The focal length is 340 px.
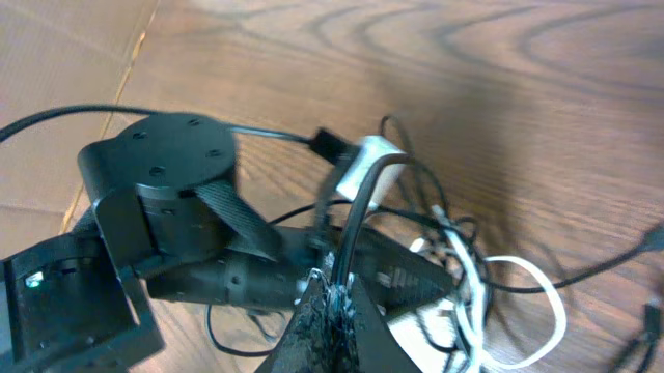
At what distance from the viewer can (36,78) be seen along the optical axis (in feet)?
2.218

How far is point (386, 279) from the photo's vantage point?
0.212 meters

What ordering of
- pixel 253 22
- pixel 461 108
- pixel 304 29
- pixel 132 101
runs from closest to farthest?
pixel 461 108 < pixel 304 29 < pixel 253 22 < pixel 132 101

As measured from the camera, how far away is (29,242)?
76.5 centimetres

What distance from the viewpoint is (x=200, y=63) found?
643mm

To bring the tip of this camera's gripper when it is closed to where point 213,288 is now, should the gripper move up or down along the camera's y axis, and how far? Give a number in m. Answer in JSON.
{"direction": "down", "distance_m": 0.027}

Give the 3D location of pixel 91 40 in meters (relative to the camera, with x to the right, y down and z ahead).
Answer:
(-0.514, -0.313, 0.723)

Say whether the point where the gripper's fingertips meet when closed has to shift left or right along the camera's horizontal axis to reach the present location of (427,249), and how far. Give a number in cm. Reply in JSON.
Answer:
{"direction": "right", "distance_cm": 10.3}

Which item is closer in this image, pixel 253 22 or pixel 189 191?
pixel 189 191

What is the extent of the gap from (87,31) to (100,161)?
76.9 centimetres

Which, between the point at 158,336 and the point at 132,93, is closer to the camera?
the point at 158,336

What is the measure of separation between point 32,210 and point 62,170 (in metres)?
0.108

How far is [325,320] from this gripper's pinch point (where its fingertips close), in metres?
0.022

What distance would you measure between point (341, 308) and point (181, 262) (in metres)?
0.132

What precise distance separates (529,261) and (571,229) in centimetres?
4.4

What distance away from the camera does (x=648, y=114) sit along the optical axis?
28.2 centimetres

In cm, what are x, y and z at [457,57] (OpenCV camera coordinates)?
(14.6, -14.5, 38.0)

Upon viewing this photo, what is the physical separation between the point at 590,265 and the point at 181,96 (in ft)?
2.218

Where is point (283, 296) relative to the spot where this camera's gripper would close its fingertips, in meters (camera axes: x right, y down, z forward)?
(-0.027, 0.033, 0.109)

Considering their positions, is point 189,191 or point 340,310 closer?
point 340,310

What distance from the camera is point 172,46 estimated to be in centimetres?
71.3

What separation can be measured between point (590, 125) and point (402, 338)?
0.270m

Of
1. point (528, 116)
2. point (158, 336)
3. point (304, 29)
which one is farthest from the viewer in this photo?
point (304, 29)

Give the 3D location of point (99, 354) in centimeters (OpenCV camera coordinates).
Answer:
(-10.7, 7.9, 15.5)

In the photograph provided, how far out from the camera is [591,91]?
0.306 metres

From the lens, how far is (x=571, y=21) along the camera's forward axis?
32.7 cm

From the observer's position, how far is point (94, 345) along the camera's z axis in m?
0.154
